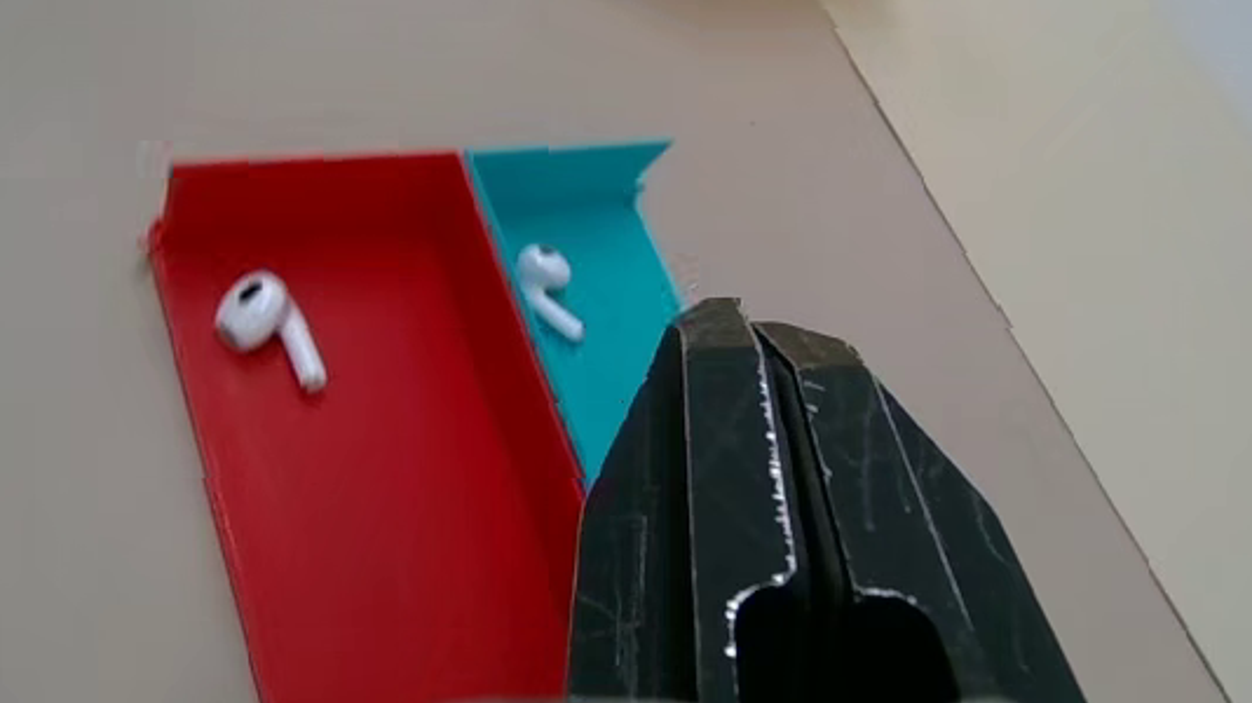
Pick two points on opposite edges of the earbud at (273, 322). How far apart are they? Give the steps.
Real size ≈ 2.4 cm
Opposite edges: (225, 294), (316, 347)
Size in the image = sqrt((316 - 225)^2 + (347 - 294)^2) = 105 px
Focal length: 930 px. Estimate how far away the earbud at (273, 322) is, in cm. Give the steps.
Depth = focal length * real size / size in the image = 930 * 2.4 / 105 = 21.3 cm
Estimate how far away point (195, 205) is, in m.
0.218
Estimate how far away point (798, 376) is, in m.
0.075
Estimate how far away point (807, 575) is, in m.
0.060
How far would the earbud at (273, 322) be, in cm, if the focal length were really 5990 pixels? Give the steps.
Depth = focal length * real size / size in the image = 5990 * 2.4 / 105 = 136.9 cm
